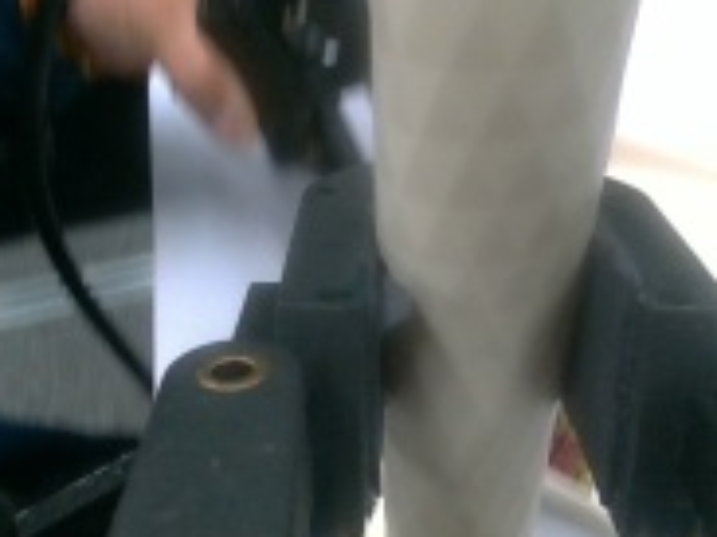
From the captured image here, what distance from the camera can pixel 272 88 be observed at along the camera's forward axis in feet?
0.99

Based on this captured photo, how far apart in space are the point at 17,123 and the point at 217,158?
0.09 meters

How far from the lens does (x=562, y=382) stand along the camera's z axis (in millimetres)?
98

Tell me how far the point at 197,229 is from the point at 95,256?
111.5 centimetres

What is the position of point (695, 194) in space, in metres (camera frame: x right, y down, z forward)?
(0.145, -0.032, 0.357)

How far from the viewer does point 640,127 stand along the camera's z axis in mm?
401

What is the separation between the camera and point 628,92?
0.43 m

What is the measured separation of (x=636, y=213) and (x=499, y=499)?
0.04m

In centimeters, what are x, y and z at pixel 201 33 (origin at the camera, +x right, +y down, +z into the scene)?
(-5.6, -8.4, 30.4)

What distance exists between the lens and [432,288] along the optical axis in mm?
86

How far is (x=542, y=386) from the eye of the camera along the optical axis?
96mm

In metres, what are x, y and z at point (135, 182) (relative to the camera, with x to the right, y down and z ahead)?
(-0.376, -0.148, 1.458)

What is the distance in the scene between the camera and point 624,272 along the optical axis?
3.13 inches

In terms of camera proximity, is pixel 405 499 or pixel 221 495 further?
pixel 405 499

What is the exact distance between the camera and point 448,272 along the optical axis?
0.277ft

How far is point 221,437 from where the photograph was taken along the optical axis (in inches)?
2.52

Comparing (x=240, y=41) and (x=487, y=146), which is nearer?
(x=487, y=146)

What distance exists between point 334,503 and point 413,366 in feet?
0.06

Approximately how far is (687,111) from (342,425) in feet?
1.23

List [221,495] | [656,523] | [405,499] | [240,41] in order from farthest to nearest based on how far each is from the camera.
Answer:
[240,41]
[405,499]
[656,523]
[221,495]

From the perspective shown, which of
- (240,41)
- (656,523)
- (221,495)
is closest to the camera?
(221,495)

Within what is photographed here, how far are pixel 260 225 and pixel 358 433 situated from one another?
1.004 ft
